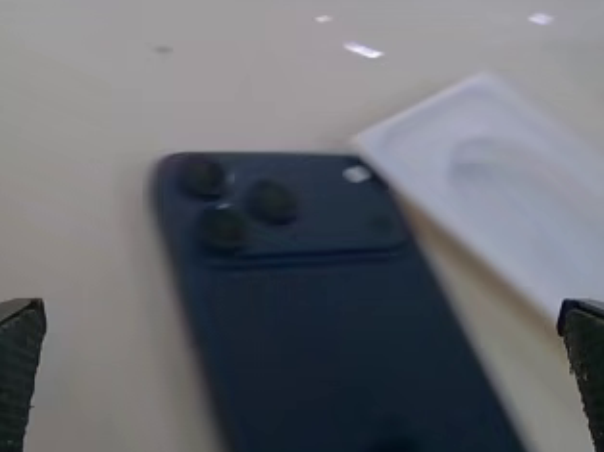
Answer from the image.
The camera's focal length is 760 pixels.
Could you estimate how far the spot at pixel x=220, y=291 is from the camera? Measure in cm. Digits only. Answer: 19.6
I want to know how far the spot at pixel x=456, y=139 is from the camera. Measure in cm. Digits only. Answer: 28.2
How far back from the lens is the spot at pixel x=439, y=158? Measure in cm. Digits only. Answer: 27.1
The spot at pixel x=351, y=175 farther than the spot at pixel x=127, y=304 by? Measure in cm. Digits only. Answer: 5.1
